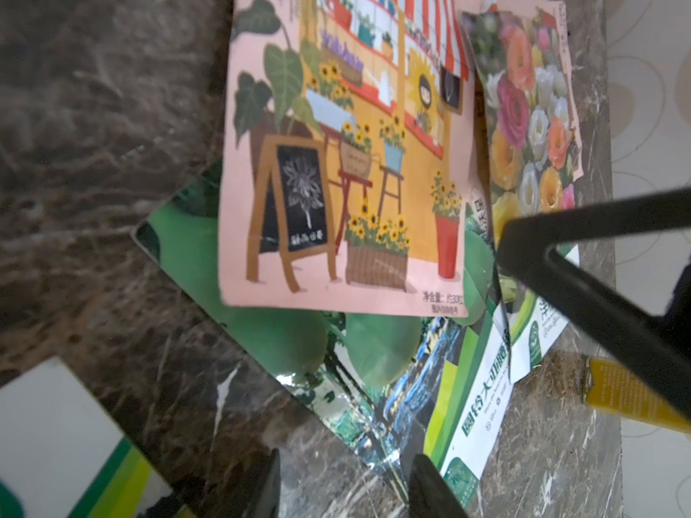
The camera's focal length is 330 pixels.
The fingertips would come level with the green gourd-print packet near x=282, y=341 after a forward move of 2.0 cm.
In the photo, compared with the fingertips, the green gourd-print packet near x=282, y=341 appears higher.
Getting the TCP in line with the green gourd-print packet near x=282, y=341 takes 1.8 cm to the left and 3.0 cm up.
